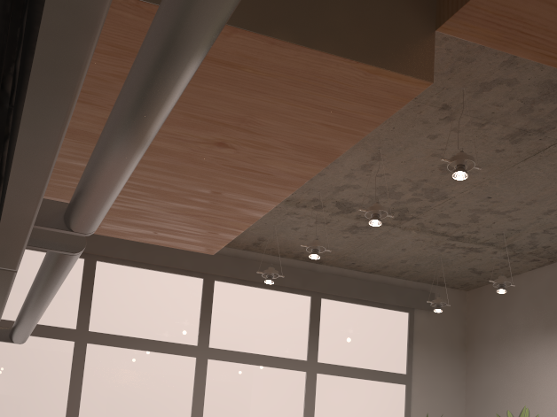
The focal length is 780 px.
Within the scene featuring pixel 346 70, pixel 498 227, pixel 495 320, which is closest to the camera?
pixel 346 70

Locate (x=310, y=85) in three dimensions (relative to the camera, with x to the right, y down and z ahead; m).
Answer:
(0.10, -0.38, 2.53)

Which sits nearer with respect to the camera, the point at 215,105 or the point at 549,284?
the point at 215,105

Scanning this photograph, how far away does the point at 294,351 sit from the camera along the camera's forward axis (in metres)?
6.82

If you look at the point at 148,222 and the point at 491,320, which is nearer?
the point at 148,222

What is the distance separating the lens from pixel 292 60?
240 cm

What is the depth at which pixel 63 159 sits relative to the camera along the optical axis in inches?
126

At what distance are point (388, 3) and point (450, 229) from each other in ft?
12.4

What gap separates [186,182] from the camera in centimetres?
336

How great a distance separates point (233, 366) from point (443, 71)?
11.5 ft

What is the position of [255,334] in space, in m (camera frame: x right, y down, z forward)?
(-0.20, 1.09, 6.73)

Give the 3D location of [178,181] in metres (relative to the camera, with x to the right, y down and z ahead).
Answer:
(-0.42, -0.11, 3.35)

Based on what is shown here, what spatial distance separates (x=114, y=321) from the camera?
20.6 feet

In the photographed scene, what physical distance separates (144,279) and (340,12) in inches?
175

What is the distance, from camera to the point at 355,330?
280 inches

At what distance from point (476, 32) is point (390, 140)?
216cm

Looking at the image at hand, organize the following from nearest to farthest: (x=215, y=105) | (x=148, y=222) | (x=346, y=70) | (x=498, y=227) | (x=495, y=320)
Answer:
1. (x=346, y=70)
2. (x=215, y=105)
3. (x=148, y=222)
4. (x=498, y=227)
5. (x=495, y=320)

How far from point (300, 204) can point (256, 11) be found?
3.50m

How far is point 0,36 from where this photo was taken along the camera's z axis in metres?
0.50

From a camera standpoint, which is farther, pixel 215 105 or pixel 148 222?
pixel 148 222

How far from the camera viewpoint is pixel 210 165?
316cm

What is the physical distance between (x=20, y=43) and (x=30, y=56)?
0.43m

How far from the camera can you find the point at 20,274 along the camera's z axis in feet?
20.1
